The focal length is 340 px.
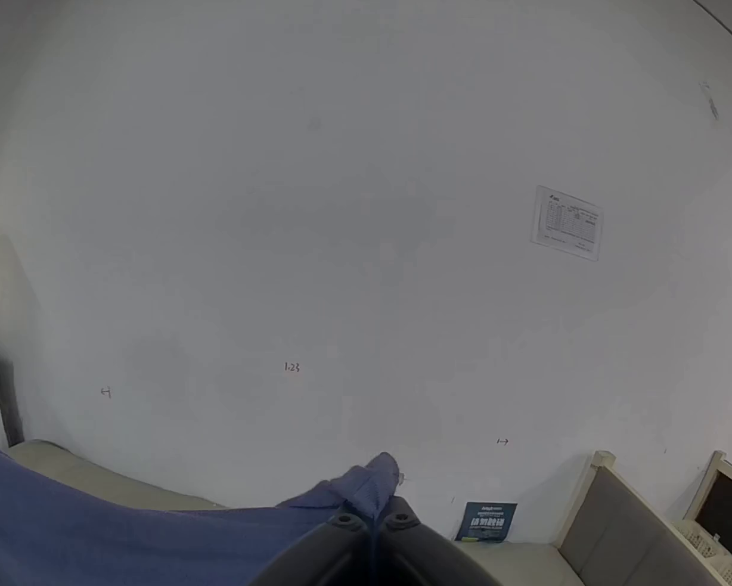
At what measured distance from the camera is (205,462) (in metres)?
0.848

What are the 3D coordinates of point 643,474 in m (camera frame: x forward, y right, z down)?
(0.819, 1.011, 0.602)

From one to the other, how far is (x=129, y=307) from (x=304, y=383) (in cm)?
57.7

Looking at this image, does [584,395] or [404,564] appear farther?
[584,395]

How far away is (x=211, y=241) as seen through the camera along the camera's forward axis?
0.836m

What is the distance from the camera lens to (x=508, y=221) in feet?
2.673

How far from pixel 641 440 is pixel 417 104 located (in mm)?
1252

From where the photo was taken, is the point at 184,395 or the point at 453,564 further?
the point at 184,395

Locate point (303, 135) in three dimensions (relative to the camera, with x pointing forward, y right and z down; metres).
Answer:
(0.822, -0.160, -0.411)

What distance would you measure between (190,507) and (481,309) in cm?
100.3

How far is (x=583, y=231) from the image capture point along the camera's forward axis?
2.653ft

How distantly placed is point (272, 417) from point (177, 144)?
816 mm

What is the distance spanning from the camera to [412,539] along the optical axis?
7.1 centimetres

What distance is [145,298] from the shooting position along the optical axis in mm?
845

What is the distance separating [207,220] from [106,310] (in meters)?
0.439

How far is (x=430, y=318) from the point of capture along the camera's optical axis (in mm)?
827

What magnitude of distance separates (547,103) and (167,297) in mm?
1186

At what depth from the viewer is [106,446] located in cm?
85.9

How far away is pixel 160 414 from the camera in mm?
850

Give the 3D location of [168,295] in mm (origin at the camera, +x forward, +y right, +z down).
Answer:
(842, -544, -12)
